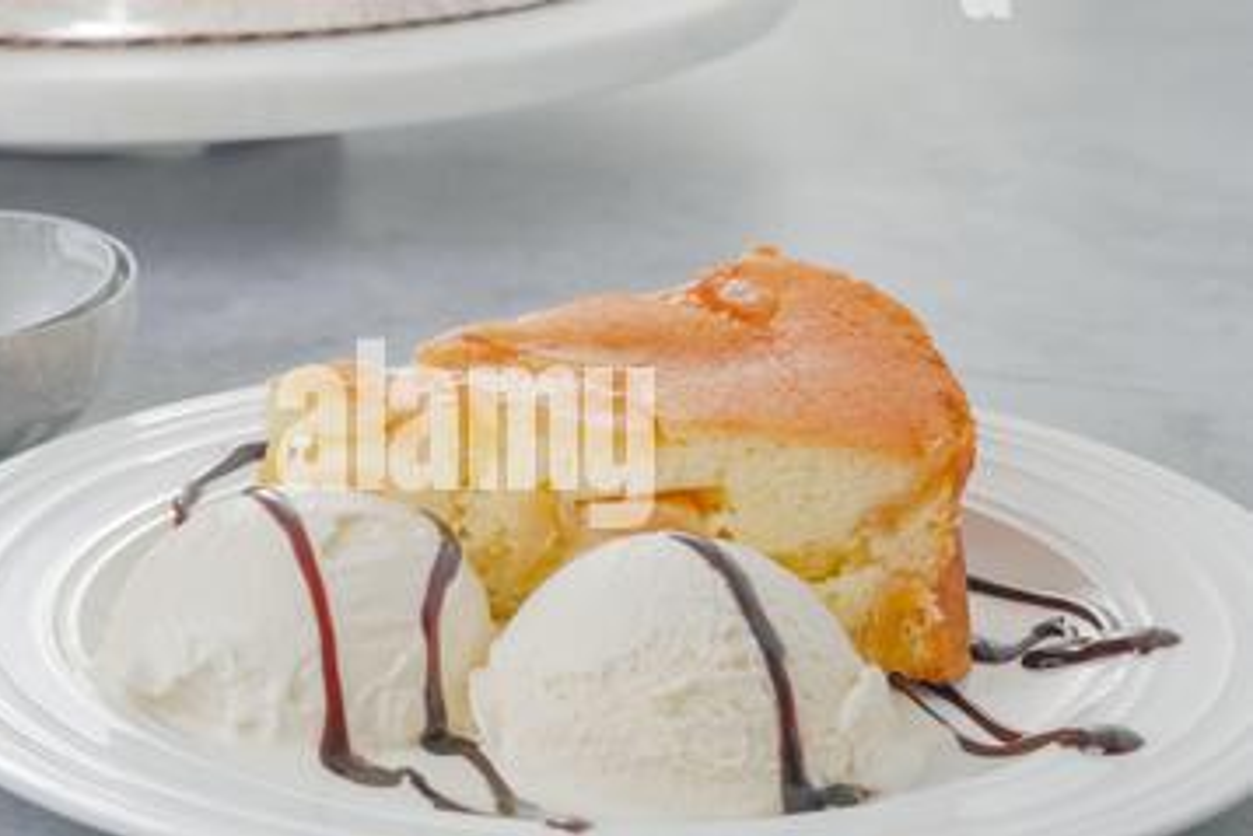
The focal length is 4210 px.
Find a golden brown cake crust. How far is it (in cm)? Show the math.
Pixel: (768, 355)
Edges: (425, 348), (964, 397)
Apparent size = √((964 - 425)² + (397 - 348)²) = 541 px
True size ≈ 7.8 cm
Depth = focal length · true size / apparent size = 4210 · 7.8 / 541 = 60.7 cm
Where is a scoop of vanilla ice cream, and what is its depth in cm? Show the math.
Pixel: (680, 690)
Edges: (477, 673), (929, 729)
Apparent size = √((929 - 477)² + (729 - 673)²) = 455 px
True size ≈ 6.0 cm
Depth = focal length · true size / apparent size = 4210 · 6.0 / 455 = 55.5 cm
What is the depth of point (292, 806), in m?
0.531
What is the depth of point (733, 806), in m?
0.545
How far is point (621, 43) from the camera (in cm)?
79.7
